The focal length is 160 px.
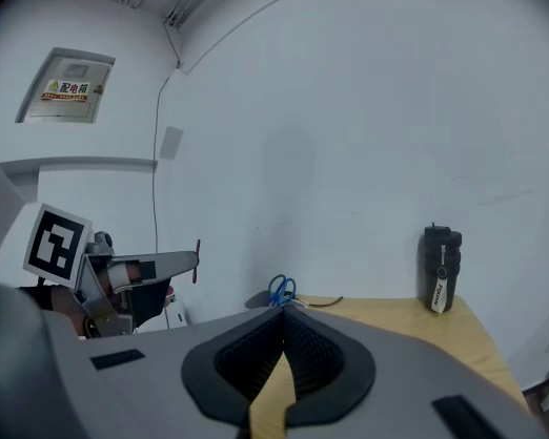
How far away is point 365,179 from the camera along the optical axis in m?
0.363

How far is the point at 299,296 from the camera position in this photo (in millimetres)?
485

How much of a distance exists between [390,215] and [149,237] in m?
1.072

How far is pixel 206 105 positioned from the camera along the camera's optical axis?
0.674 meters

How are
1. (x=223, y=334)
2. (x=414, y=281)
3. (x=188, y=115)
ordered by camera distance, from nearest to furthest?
(x=223, y=334) → (x=414, y=281) → (x=188, y=115)

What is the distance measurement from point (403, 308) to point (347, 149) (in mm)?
431

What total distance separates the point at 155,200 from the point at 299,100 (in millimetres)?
878

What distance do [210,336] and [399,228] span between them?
16.93 inches

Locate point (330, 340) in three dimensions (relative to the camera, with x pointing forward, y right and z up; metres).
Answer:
(0.058, 0.025, -0.054)

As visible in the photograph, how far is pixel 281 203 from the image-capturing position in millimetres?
500

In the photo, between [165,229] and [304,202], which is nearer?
[304,202]

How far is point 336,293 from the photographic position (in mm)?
429

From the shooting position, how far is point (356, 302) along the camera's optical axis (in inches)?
14.78

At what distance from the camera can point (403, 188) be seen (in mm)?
314

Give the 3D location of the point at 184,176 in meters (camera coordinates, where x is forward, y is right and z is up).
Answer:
(0.803, -0.491, 0.234)

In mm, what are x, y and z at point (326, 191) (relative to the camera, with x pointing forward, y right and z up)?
(421, 142, 78)

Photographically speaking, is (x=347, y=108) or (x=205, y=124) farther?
(x=205, y=124)

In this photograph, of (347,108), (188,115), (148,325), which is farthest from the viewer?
(188,115)

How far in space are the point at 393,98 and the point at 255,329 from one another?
21.08 inches

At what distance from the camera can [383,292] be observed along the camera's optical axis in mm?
354

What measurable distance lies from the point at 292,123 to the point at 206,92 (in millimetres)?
584

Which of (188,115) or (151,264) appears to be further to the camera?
(188,115)

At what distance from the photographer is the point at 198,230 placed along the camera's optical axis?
2.517 feet
